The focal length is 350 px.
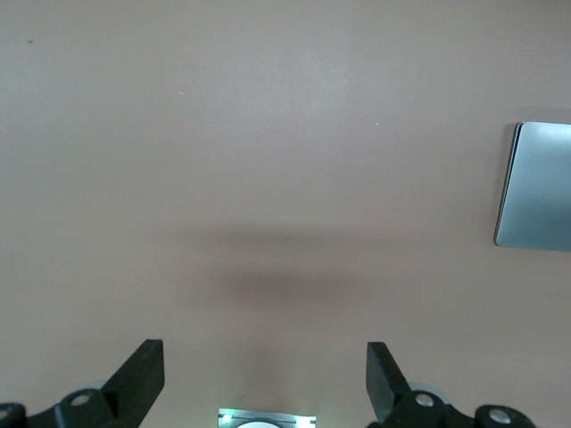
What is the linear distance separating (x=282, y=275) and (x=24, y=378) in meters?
0.563

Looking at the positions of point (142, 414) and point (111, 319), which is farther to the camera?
point (111, 319)

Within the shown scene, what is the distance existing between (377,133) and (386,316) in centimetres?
32.8

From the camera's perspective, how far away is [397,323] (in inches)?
24.98

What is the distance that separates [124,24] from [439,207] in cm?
60.3

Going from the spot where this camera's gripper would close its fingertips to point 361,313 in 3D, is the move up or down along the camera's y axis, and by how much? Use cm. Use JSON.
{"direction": "down", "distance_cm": 11.3}

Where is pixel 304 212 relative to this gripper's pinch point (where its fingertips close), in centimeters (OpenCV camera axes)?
(3.9, -7.1, 43.8)

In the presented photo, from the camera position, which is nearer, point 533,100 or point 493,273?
point 533,100

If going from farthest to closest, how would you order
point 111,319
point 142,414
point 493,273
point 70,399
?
1. point 111,319
2. point 493,273
3. point 142,414
4. point 70,399

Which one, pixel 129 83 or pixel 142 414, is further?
pixel 129 83

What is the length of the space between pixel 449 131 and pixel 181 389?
0.687m

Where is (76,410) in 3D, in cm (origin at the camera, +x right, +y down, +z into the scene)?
(-6.1, 5.5, 9.8)

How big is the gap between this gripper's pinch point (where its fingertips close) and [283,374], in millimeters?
553

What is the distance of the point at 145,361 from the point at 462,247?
596 millimetres

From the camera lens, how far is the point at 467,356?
0.642 m

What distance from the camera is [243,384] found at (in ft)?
2.200

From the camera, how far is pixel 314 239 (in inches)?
24.03

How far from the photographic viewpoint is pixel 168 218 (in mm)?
612

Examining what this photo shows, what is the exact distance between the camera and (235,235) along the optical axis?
61.4 centimetres

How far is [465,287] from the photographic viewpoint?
618 millimetres

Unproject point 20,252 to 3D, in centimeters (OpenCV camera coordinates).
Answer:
(-49.6, 6.4, 63.4)

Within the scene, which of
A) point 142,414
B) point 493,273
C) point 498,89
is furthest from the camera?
point 493,273

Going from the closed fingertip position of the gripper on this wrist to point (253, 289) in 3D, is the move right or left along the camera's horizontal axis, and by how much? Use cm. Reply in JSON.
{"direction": "left", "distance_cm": 5.3}

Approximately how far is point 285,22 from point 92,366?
0.727 meters

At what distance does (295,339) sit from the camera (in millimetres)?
648

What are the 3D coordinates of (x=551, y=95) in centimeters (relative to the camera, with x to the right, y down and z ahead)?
(42.6, -19.8, 55.4)

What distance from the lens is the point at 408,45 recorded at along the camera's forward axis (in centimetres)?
54.5
